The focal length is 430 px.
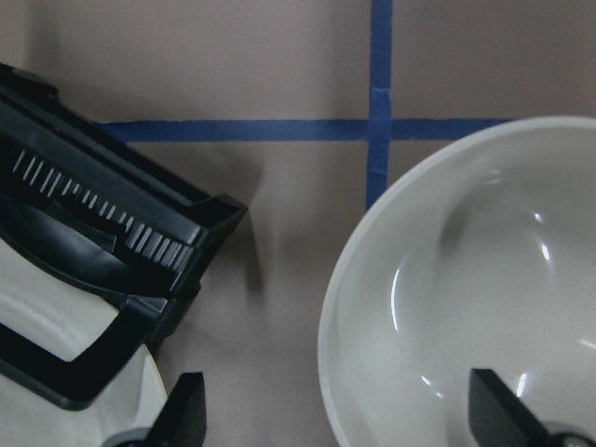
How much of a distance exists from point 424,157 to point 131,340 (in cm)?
15.3

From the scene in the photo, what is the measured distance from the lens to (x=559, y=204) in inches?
7.59

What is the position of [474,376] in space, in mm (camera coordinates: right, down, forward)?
(57, 49, 141)

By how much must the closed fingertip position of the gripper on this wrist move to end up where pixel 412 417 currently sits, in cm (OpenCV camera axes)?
(3.6, 2.7, 2.9)

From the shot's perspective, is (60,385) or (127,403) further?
(127,403)

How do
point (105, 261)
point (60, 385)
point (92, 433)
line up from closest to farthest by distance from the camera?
point (60, 385) < point (92, 433) < point (105, 261)

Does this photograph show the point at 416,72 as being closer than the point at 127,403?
No

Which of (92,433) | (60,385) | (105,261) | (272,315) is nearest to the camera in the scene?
(60,385)

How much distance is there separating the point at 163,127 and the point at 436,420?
0.185 m

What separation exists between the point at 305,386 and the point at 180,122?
144 millimetres

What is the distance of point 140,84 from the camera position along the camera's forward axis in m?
0.201

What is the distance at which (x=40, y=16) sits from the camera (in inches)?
7.80

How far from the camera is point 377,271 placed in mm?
197

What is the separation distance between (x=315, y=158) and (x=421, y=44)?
0.071m

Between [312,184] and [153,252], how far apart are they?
0.080m

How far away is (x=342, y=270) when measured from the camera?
0.455 feet

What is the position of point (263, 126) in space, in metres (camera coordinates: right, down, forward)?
(-0.018, -0.047, 0.203)

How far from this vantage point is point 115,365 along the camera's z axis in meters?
0.165

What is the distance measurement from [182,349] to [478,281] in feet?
0.493

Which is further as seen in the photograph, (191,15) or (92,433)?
(191,15)

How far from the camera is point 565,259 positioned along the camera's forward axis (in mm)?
206

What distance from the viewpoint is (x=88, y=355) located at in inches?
6.31

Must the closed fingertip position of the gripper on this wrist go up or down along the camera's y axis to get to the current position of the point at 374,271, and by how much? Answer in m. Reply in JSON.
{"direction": "up", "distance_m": 0.037}

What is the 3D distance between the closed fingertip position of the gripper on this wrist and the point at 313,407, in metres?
0.071

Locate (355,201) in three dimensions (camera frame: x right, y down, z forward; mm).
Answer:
(26, -11, 207)

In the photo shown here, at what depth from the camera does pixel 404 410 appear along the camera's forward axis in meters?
0.189

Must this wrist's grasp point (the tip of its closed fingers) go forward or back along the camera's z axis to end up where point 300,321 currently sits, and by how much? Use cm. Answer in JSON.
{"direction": "forward", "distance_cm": 5.5}
